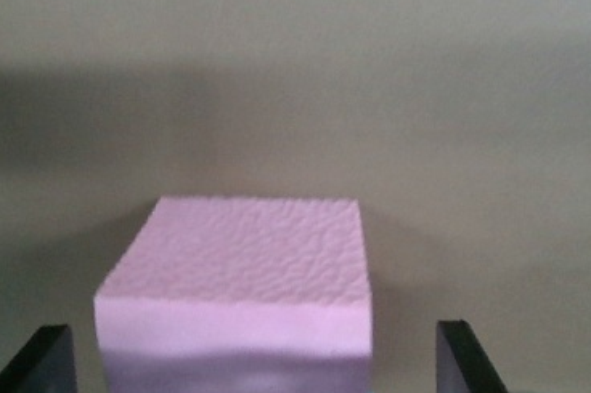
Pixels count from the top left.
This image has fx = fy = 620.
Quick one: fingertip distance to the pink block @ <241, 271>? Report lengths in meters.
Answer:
0.028
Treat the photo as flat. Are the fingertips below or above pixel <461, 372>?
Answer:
above
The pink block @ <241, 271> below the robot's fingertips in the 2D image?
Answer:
no
